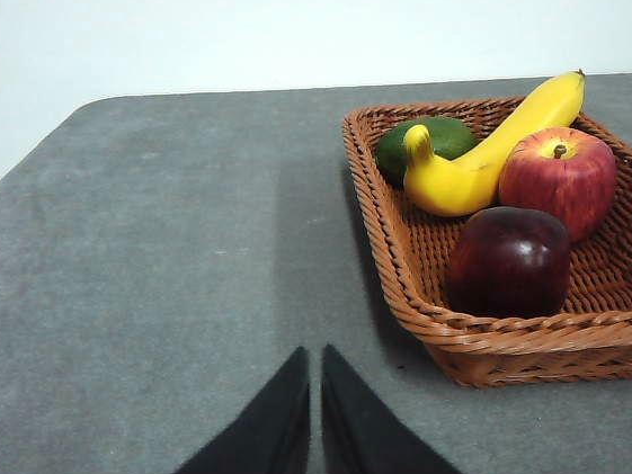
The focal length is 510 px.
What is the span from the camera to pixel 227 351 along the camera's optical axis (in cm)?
28.8

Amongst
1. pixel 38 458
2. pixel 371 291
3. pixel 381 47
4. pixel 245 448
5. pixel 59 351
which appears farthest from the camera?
pixel 381 47

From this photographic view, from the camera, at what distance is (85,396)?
0.866 feet

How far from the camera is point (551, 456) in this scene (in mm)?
228

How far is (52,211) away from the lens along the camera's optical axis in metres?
0.431

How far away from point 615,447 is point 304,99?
540mm

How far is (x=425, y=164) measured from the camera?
0.326 meters

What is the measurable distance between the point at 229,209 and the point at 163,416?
8.05 inches

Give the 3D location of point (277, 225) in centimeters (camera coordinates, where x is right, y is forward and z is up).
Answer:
(-3.0, 40.1, 0.9)

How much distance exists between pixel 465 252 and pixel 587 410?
0.095m

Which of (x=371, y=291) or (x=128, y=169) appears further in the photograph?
(x=128, y=169)

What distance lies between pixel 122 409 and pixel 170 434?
0.104ft

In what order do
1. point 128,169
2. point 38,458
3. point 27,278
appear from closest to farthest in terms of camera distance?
point 38,458 → point 27,278 → point 128,169

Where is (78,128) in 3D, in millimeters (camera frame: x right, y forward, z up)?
(-282, 611, 128)

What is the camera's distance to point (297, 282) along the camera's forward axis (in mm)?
339

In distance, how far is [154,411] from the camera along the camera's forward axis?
25.5 cm

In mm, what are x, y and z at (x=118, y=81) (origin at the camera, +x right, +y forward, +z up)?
(-263, 687, 208)

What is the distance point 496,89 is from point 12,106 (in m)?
0.648

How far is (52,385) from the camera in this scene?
271 mm

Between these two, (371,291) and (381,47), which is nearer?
(371,291)

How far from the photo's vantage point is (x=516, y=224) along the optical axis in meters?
0.261

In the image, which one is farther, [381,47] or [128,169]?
[381,47]

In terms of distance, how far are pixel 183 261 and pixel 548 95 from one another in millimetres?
300
